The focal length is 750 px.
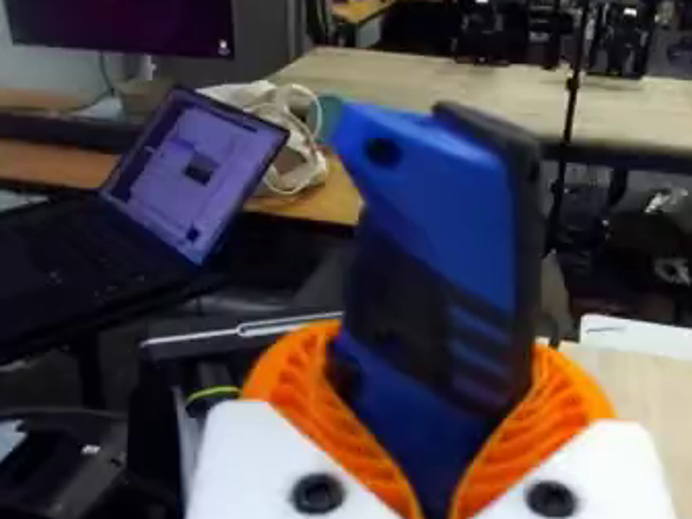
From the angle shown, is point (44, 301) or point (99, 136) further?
point (99, 136)

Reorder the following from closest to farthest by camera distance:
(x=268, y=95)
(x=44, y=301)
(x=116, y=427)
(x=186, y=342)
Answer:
(x=186, y=342)
(x=116, y=427)
(x=44, y=301)
(x=268, y=95)

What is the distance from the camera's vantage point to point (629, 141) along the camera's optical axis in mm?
2023

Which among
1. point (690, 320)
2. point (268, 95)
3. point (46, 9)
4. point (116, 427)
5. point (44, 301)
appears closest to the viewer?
point (116, 427)

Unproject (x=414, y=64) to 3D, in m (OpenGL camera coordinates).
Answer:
(0.248, 0.690, -2.685)

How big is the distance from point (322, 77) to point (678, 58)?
3502 millimetres

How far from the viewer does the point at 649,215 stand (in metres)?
2.733

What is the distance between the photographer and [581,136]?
2039 mm

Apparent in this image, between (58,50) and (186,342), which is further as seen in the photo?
(58,50)

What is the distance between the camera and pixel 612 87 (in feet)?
8.419

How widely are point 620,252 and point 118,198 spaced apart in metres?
2.077

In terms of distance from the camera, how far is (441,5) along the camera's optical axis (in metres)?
3.781

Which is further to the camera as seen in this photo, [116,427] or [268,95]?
[268,95]

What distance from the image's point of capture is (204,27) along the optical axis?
1719 mm

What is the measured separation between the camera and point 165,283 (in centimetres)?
89.1

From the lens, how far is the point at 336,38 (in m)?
3.544

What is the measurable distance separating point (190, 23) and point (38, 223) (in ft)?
2.751

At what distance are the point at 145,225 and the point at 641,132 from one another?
1.580m

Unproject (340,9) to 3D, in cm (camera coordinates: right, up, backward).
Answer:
(-1.8, 123.5, -378.1)

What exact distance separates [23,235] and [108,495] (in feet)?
2.456

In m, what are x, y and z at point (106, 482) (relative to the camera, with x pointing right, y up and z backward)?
(-0.105, -0.099, -0.341)

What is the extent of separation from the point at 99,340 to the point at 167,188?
217 millimetres

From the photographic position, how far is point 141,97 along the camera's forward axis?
179.1 cm
